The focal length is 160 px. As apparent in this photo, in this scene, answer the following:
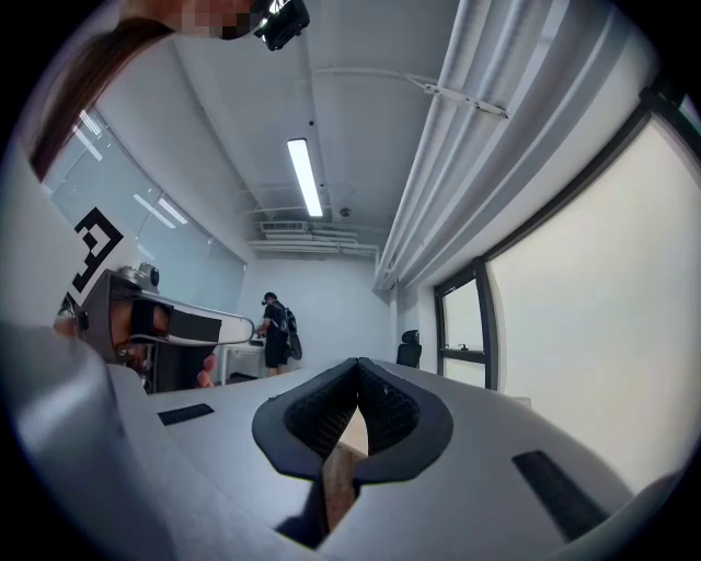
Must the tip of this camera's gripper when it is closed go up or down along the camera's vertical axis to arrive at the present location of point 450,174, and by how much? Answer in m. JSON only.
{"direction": "up", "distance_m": 0.677}

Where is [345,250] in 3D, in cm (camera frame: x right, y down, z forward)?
(-22.5, -56.0, 319.9)

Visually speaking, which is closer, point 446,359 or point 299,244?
point 446,359

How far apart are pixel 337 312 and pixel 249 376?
87.21 inches

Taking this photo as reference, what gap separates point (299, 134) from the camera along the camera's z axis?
167.6 centimetres

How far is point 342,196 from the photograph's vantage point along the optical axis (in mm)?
2577

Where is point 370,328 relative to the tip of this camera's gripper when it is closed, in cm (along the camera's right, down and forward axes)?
(26.1, 86.4, 289.7)

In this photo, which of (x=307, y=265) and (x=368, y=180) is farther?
(x=307, y=265)

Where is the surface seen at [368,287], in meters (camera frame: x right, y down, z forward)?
(0.229, 0.173, 3.272)

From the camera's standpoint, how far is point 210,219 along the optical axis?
203.6 cm

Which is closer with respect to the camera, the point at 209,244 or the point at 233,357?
the point at 209,244

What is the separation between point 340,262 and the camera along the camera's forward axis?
344.4cm

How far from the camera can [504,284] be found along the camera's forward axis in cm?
108.2

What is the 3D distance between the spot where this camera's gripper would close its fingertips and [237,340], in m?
0.101

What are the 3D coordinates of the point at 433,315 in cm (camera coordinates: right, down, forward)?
(100.4, 47.7, 205.0)

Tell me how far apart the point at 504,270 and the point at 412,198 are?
0.950 m

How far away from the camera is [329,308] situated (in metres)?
3.114

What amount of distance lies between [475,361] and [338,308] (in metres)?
2.380

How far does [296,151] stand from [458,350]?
8.909ft

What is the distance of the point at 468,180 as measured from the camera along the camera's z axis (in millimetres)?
874

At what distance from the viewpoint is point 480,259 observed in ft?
4.245

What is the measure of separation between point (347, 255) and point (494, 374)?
3.092 m

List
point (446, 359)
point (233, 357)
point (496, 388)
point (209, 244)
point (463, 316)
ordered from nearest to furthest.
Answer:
point (496, 388), point (463, 316), point (446, 359), point (209, 244), point (233, 357)

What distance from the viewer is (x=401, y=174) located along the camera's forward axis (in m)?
2.079

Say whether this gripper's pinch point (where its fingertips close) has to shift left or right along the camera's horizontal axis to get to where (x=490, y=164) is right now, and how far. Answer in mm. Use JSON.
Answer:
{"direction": "right", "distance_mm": 812}

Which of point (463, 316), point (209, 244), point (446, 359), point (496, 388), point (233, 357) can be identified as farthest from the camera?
point (233, 357)

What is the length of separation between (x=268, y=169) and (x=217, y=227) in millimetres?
1275
